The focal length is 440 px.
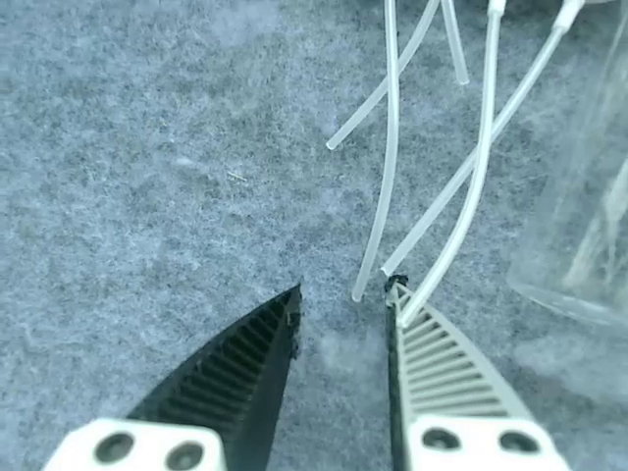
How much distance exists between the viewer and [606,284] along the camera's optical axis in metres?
0.123

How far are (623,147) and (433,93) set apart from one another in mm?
55

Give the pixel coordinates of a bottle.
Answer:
(589, 217)

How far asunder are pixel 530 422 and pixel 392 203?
72 millimetres

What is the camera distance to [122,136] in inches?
5.66

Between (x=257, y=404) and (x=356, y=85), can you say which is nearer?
(x=257, y=404)

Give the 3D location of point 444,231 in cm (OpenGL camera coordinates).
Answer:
(3.8, 0.1, -12.9)

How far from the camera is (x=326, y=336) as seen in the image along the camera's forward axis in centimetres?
13.2

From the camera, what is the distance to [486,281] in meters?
0.127

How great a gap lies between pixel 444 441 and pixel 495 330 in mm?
62

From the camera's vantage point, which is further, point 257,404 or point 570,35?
point 570,35

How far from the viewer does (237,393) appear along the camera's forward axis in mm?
92

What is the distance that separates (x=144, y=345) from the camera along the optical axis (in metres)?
0.139

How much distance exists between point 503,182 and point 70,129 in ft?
0.450

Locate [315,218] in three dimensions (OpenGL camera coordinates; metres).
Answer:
(0.000, 0.005, -0.134)

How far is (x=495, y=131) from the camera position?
0.128 m

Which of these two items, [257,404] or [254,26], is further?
[254,26]

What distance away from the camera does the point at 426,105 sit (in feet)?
0.432
